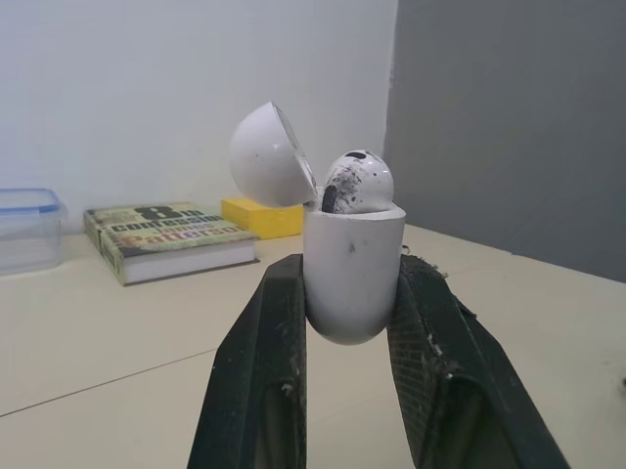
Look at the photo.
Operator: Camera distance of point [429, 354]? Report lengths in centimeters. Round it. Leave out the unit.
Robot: 6
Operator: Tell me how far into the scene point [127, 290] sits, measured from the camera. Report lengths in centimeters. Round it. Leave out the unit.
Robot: 41
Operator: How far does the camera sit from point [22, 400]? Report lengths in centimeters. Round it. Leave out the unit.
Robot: 24
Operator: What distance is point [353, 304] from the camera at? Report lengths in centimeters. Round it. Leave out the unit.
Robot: 8
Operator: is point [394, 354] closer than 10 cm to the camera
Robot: Yes.
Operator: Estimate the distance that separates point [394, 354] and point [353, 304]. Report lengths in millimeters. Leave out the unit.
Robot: 16
